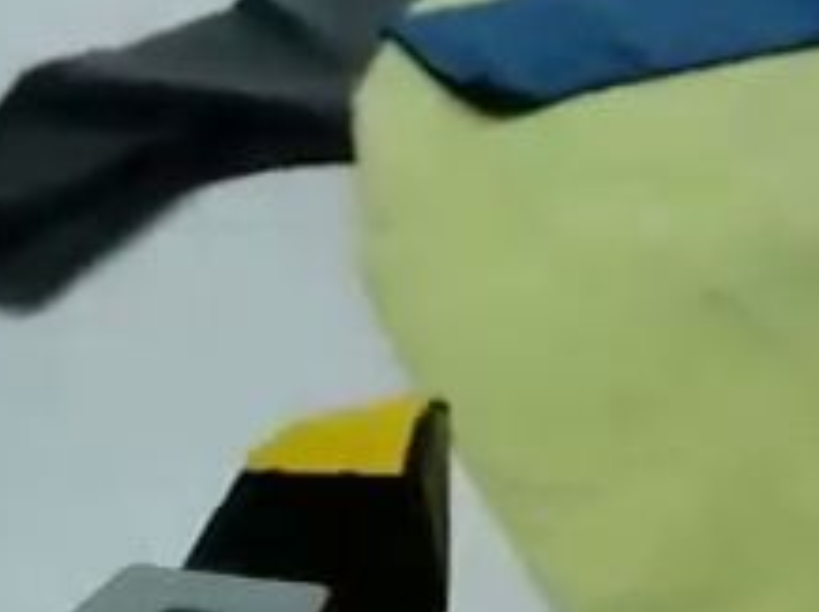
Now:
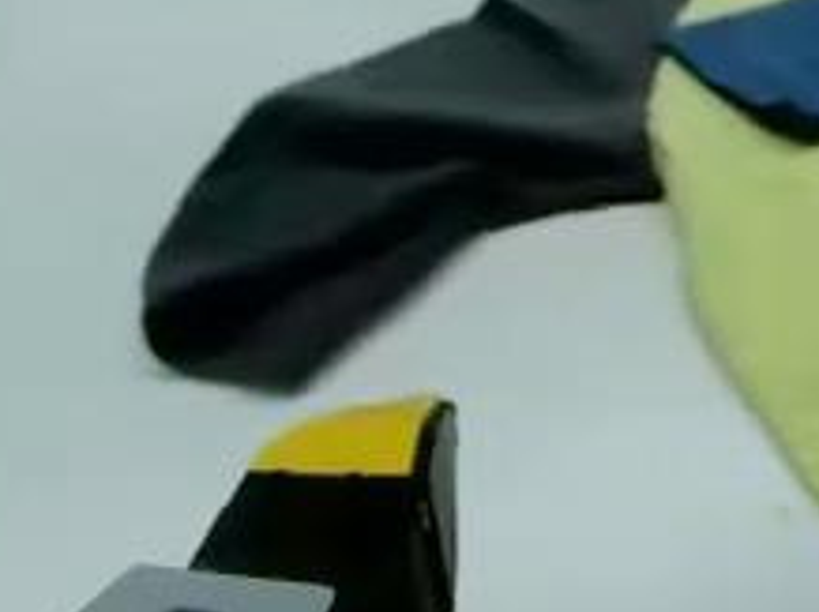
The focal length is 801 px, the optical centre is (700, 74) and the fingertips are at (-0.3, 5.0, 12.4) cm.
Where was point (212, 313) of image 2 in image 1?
out of view
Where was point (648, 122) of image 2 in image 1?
[355, 95]
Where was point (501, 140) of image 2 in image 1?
[230, 108]
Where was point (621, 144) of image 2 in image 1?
[333, 114]
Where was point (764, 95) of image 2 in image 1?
[465, 73]
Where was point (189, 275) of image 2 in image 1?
out of view
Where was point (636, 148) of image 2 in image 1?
[342, 117]
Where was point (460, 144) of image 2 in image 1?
[192, 111]
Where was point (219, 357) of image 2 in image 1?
out of view
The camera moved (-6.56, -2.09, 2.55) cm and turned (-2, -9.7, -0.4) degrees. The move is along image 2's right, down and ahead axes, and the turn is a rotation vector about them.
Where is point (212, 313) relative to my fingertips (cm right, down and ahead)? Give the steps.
Same point in image 1: out of view, so can't triangulate
Depth: about 19.0 cm
Right of the camera: about -13.9 cm
Down from the camera: about 6.8 cm
From the fingertips = (right, down, depth) - fingertips = (-13.9, 6.8, 19.0) - (-0.3, 5.0, 12.4) = (-13.6, 1.8, 6.6) cm
Between the fingers? no
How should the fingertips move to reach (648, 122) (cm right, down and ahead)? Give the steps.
Same point in image 1: (355, 95)
Lens distortion: too large to triangulate
Depth: about 29.8 cm
Right of the camera = (x - centre x) * depth / focal length = (648 - 700) * 29.8 / 801 = -1.9 cm
Down from the camera = (y - centre y) * depth / focal length = (122 - 74) * 29.8 / 801 = 1.8 cm
From the fingertips = (right, down, depth) - fingertips = (-1.9, 1.8, 29.8) - (-0.3, 5.0, 12.4) = (-1.6, -3.2, 17.4) cm
Between the fingers? no
